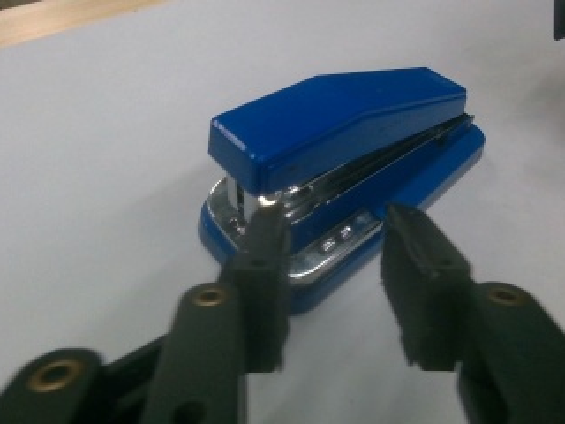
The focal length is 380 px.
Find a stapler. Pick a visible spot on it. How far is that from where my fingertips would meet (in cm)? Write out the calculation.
Where the fingertips would meet: pixel (331, 237), depth ~ 11.4 cm
Stapler: pixel (357, 142), depth ~ 11.8 cm
Ahead = object depth - fingertip depth = 11.8 - 11.4 = 0.4 cm
Right of the fingertips ~ 0.9 cm
Down from the fingertips ~ -2.9 cm
Distance = sqrt(ahead**2 + right**2 + down**2) = sqrt(0.4**2 + 0.9**2 + (-2.9)**2) = 3.1 cm
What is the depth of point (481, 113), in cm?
20.7
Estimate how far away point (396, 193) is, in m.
0.152
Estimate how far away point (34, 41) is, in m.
0.223
